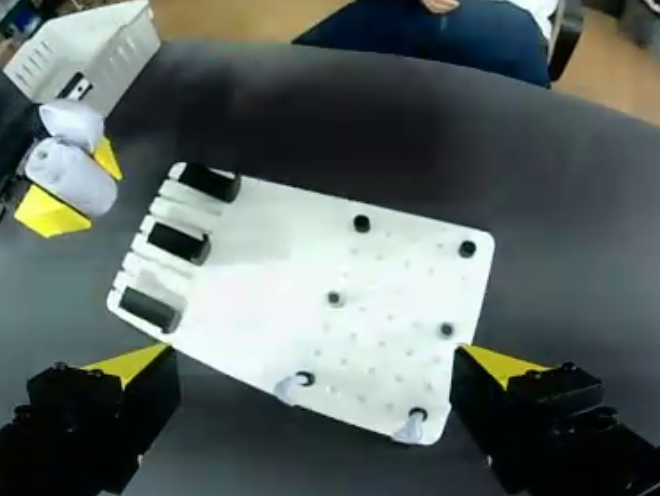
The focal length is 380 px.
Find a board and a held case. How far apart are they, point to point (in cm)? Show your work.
Board: pixel (313, 288), depth ≈ 27.3 cm
Held case: pixel (72, 175), depth ≈ 13.4 cm
Difference across the image ≈ 12.0 cm
Depth difference = 27.3 - 13.4 = 13.9 cm
Total distance = sqrt(difference across the image^2 + depth difference^2) = sqrt(12.0^2 + 13.9^2) = 18.4 cm
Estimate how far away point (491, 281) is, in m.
0.255
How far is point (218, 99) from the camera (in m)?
0.392
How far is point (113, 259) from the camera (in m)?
0.328
